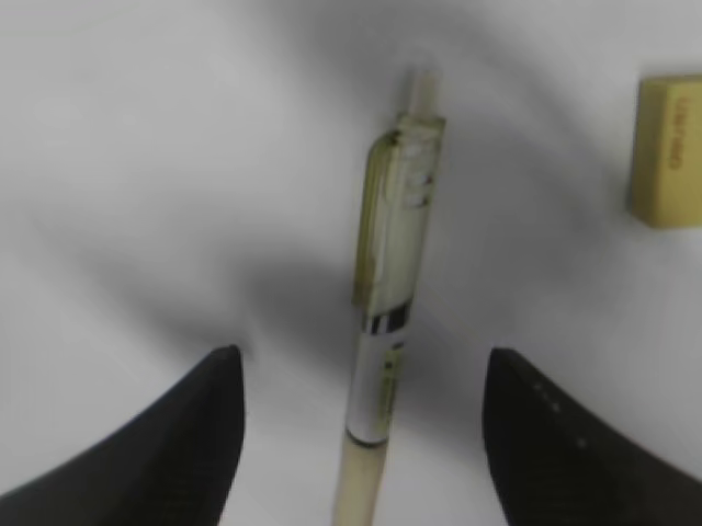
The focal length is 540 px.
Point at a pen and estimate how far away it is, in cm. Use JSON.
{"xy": [403, 158], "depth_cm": 12.0}
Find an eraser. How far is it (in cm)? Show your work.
Location: (666, 172)
Edges: (665, 77), (665, 228)
Span in the image = 228 − 77 = 151 px
True span ≈ 3.3 cm
Distance = focal length × true span ÷ span in the image = 540 × 3.3 ÷ 151 = 11.8 cm
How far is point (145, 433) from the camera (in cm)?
8.3
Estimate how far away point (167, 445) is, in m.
0.079
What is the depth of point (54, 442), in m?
0.154
